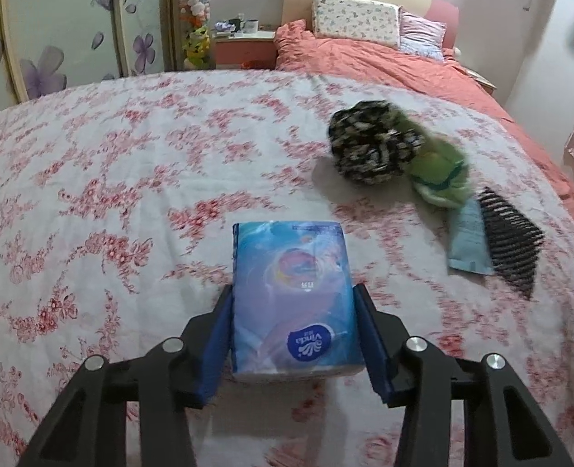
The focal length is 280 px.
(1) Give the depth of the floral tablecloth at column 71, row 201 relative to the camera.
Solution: 6.9 in
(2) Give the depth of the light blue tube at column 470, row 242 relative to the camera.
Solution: 6.6 in
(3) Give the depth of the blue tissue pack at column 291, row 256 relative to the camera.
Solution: 4.5 in
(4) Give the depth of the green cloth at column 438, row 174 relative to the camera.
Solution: 7.3 in
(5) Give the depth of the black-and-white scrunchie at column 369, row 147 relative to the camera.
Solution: 7.4 in
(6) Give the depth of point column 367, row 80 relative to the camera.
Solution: 41.6 in
